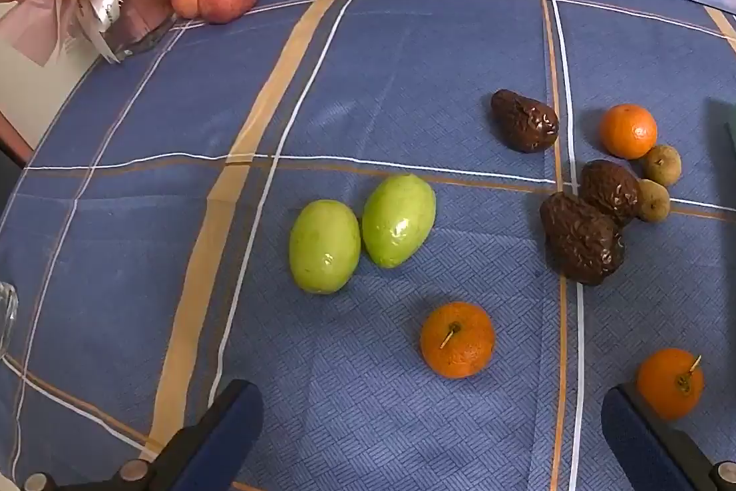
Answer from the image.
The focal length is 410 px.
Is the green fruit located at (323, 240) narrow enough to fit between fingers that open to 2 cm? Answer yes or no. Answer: no
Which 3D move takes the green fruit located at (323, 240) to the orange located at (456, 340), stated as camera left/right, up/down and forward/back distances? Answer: right: 6.6 cm; down: 4.6 cm; back: 2.0 cm
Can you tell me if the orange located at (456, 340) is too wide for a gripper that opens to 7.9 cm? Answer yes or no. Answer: no
